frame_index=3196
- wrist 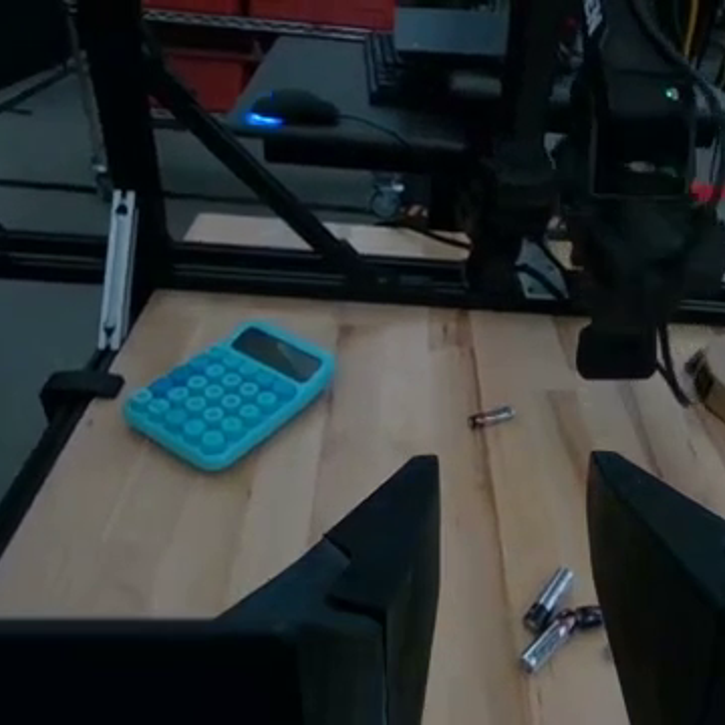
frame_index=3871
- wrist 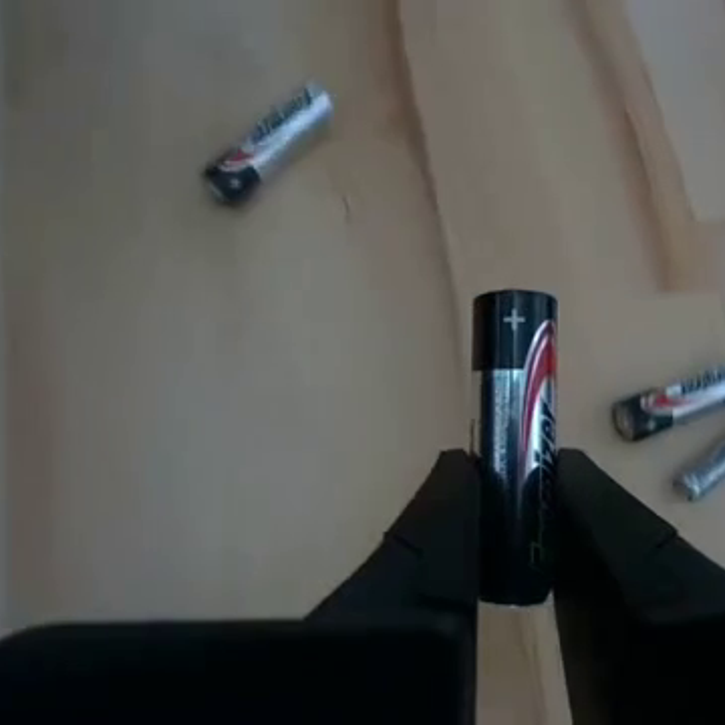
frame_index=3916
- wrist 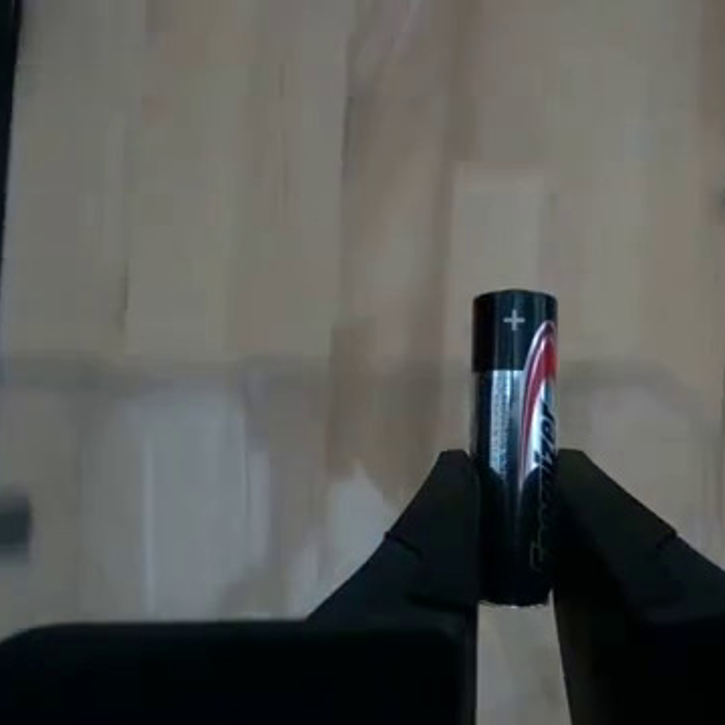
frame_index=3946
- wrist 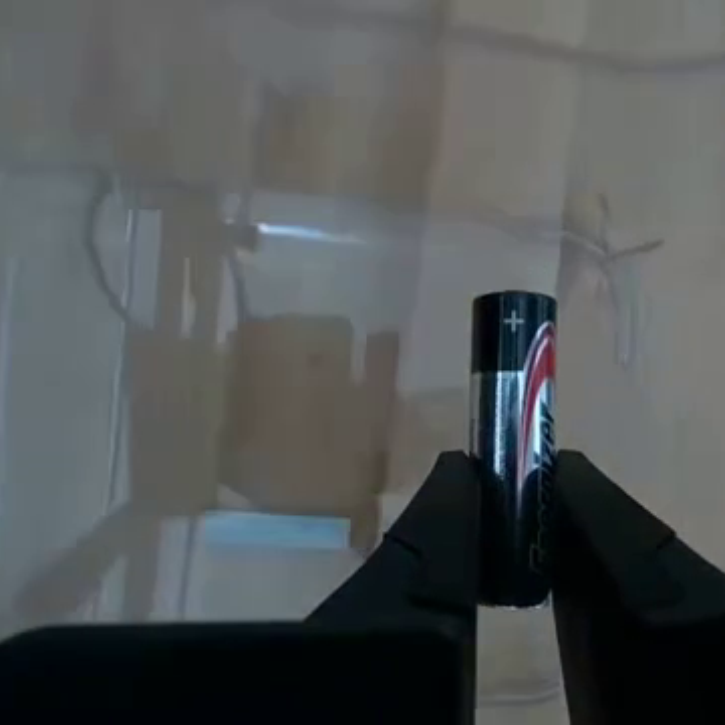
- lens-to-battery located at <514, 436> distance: 9.3 cm
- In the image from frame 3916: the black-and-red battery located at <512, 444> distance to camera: 9.4 cm
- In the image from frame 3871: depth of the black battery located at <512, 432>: 9.4 cm
